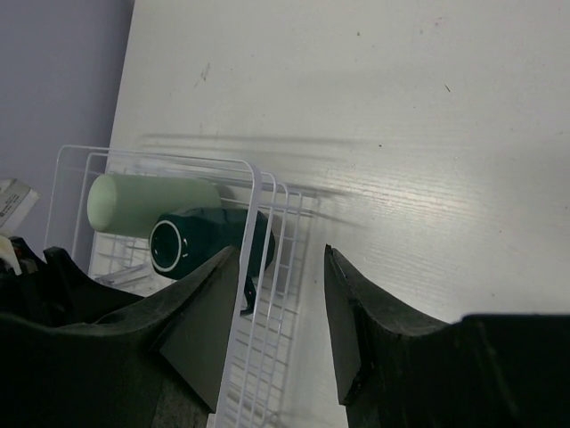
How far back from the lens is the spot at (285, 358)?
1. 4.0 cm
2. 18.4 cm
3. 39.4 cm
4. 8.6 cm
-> 3
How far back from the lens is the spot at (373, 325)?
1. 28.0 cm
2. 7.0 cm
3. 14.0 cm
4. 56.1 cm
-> 2
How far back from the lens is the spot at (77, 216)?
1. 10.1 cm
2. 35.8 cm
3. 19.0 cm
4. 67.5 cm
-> 4
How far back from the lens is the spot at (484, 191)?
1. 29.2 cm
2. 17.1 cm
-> 1
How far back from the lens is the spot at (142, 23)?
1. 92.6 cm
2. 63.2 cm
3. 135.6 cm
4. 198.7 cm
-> 2
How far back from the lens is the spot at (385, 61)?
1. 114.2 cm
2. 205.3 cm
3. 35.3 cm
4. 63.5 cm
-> 3
